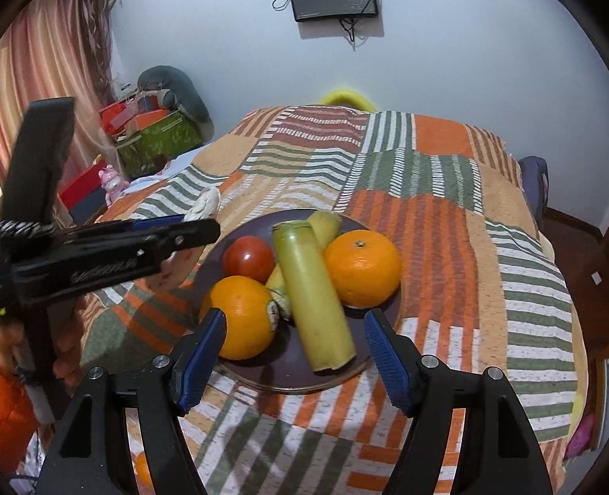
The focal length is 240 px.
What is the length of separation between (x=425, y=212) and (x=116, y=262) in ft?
0.993

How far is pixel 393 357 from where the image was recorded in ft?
0.255

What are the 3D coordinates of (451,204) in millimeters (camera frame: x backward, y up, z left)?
(-279, 58, -196)

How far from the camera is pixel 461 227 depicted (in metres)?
0.260

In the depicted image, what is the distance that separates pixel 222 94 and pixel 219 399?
1.575 metres

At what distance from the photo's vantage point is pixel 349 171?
373 millimetres

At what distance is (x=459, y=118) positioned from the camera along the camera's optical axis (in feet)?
3.001

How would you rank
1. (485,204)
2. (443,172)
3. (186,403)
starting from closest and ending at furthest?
(186,403) → (485,204) → (443,172)

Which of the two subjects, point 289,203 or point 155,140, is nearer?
point 289,203

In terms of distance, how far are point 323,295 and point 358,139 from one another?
37.7cm

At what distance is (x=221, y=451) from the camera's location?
0.403ft

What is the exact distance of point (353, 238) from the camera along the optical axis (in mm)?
191

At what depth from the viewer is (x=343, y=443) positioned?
5.08 inches

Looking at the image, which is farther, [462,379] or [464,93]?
[464,93]

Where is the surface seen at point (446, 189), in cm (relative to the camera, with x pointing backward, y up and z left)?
(-29.0, 8.1, -19.7)

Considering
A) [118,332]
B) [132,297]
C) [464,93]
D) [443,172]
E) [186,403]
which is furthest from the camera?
[464,93]

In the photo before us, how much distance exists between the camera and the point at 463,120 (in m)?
0.913

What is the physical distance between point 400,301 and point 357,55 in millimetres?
1208

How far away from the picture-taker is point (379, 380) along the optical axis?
15.7 centimetres

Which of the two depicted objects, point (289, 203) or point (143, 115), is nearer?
point (289, 203)

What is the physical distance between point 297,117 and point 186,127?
123.7 centimetres

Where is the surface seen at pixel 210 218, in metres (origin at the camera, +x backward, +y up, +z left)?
(-0.176, 0.023, 0.072)

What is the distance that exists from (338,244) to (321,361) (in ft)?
0.297
